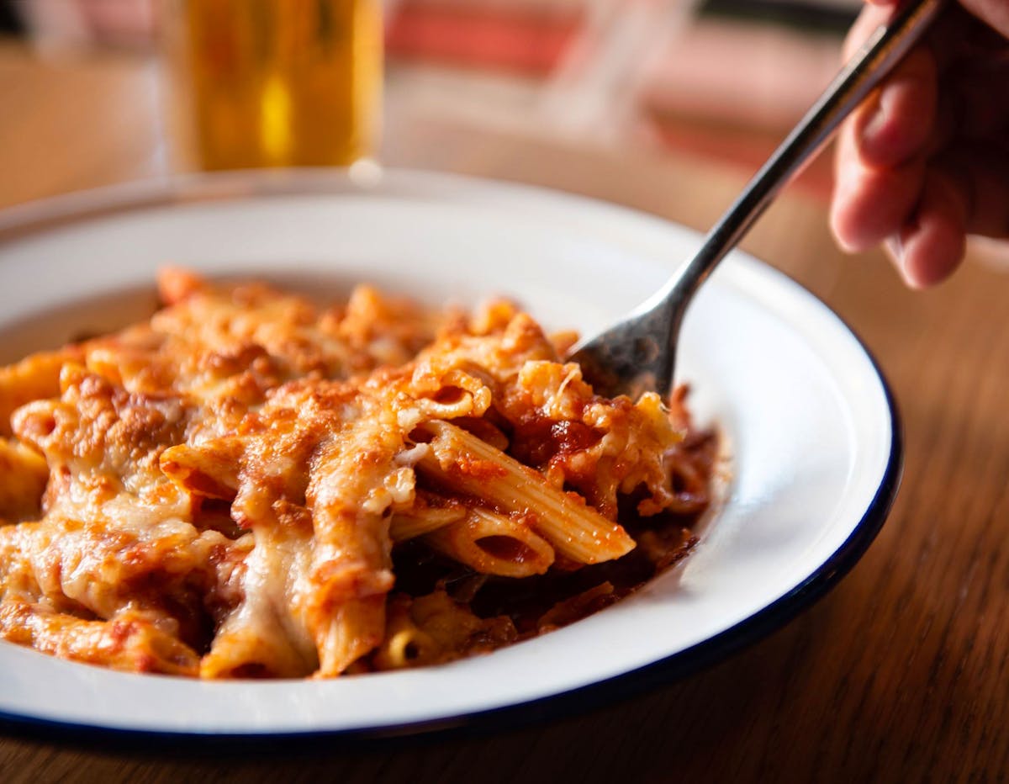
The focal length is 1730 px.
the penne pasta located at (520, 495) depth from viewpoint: 0.325 m
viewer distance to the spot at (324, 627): 0.298 m
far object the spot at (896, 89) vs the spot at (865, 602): the spot at (896, 89)
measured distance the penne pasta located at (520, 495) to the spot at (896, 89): 0.143 m
